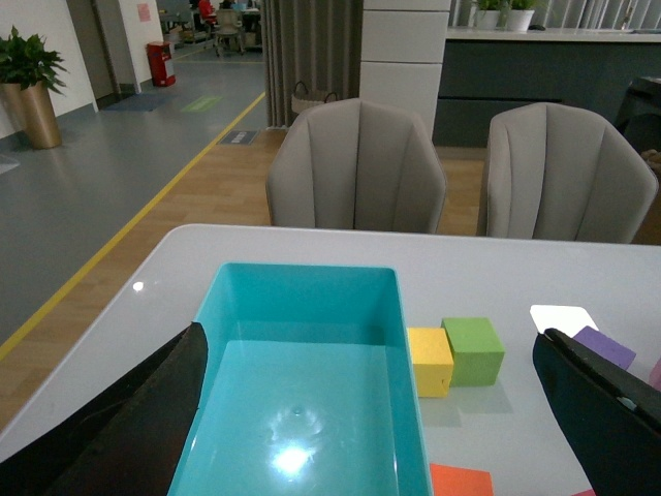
The camera sees the spot at pixel (453, 377) at a depth of 0.507 m.
The range from the camera to the spot at pixel (363, 184) is 1.010 m.
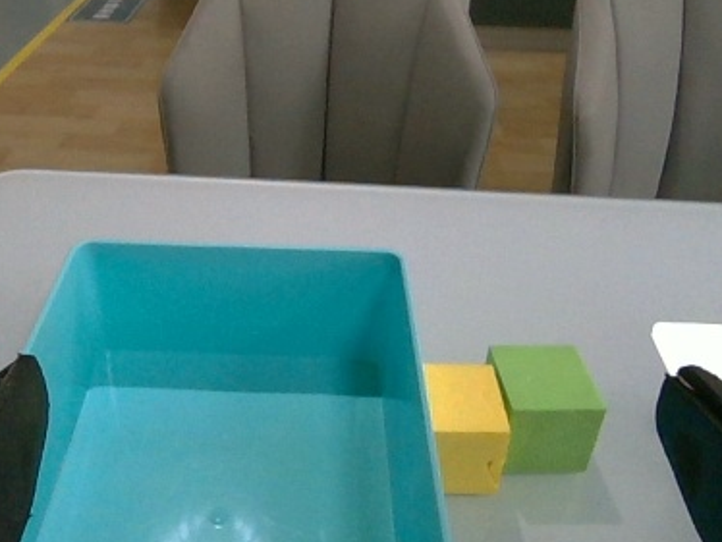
The camera sees the spot at pixel (76, 514) at a depth of 0.481 m.
The range from the camera to the spot at pixel (261, 515) is 0.495 m.
